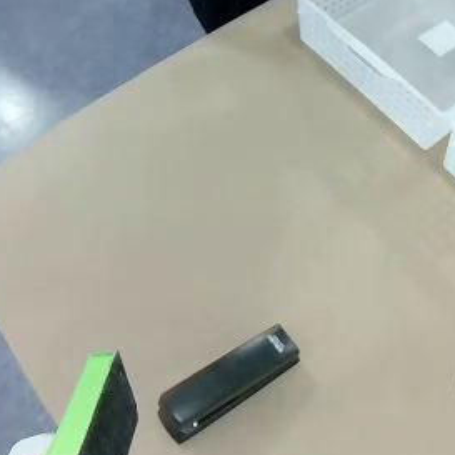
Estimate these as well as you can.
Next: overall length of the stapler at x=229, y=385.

~12 cm

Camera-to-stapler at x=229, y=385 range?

~43 cm

